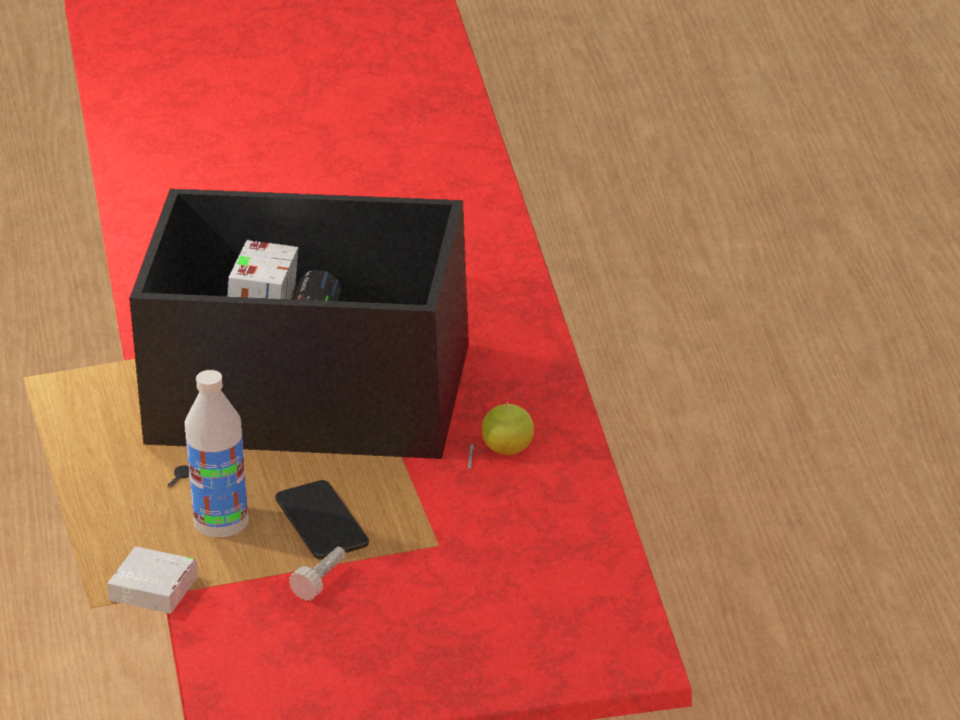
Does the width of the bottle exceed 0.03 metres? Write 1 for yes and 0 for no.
1

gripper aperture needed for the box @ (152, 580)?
Something like 0.09 metres.

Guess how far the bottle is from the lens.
The bottle sits about 4.70 metres away.

